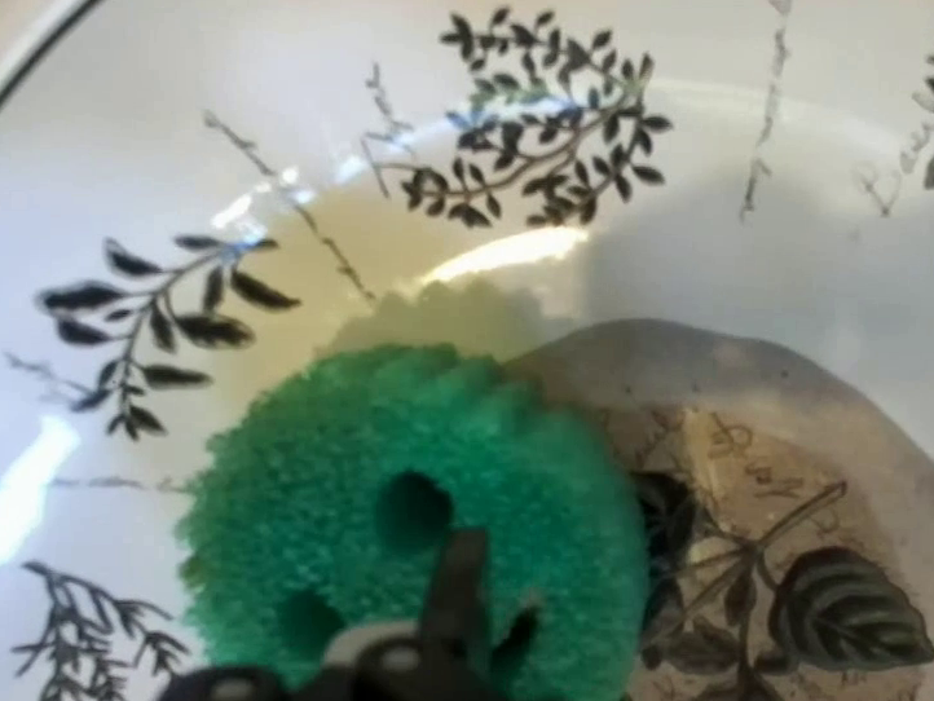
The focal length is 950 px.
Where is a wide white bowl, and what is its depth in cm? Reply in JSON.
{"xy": [800, 272], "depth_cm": 19.0}
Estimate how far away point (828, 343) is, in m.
0.19
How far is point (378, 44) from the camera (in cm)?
17.5
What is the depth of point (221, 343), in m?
0.21
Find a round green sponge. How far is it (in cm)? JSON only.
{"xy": [324, 440], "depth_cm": 17.8}
